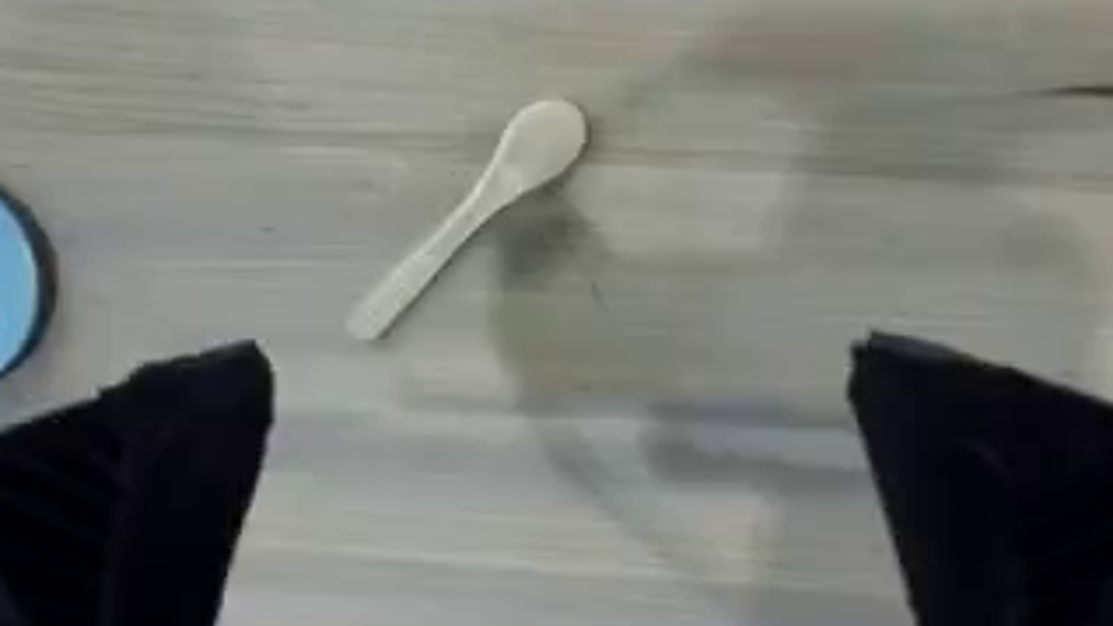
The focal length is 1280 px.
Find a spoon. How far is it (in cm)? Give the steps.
Position in the image: (547, 134)
Opposite edges: (351, 333), (576, 108)
Span in the image = √((576 − 351)² + (333 − 108)²) = 318 px
Physical span ≈ 11.0 cm
Distance = focal length × physical span / span in the image = 1280 × 11.0 / 318 = 44.3 cm
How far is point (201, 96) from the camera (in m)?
0.442
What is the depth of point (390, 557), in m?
0.456
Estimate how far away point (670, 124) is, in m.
0.434
